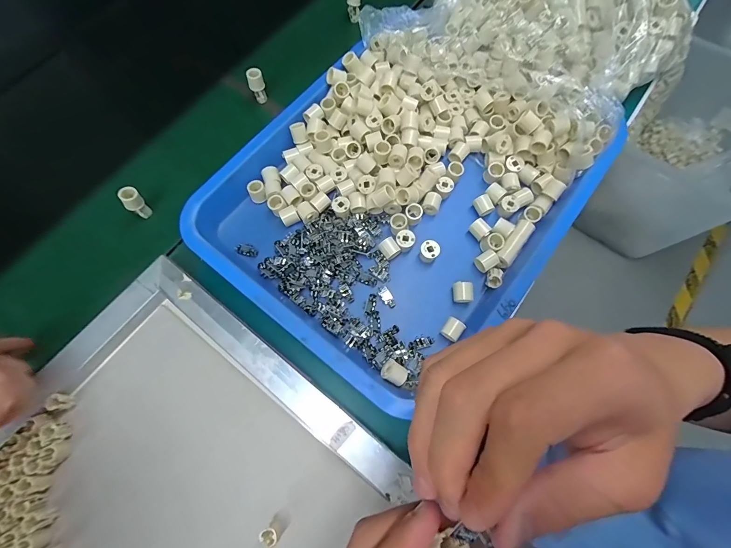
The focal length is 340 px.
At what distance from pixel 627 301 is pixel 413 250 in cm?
106.2

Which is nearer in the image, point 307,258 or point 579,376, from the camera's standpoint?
point 579,376

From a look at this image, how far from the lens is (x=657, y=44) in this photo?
40.6 centimetres

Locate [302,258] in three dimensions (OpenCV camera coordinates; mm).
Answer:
(-69, -17, 374)

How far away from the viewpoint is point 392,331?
13.84 inches

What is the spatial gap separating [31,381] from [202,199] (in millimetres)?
226

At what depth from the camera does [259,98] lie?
469 mm

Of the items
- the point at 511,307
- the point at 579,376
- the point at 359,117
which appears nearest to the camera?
the point at 579,376

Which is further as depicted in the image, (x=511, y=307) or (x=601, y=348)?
(x=511, y=307)

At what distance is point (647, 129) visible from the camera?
1139 mm

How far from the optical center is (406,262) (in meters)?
0.379

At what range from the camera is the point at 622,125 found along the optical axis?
0.365 metres

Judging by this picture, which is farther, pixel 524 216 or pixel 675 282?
pixel 675 282

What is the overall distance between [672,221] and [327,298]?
1067 millimetres

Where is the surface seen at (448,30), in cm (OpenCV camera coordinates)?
(10.5, -30.6, 43.1)

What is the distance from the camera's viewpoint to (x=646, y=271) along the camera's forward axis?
1104 mm

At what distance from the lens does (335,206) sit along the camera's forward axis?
0.384 metres

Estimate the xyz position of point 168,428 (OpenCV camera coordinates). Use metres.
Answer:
(-0.202, 0.159, 0.352)

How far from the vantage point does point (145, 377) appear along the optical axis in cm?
35.9

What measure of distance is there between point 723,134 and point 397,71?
1295 mm

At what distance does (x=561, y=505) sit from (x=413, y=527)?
0.189 ft

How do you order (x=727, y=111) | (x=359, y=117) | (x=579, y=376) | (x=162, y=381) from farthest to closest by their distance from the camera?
1. (x=727, y=111)
2. (x=359, y=117)
3. (x=162, y=381)
4. (x=579, y=376)

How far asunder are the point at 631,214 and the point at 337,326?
105.4cm
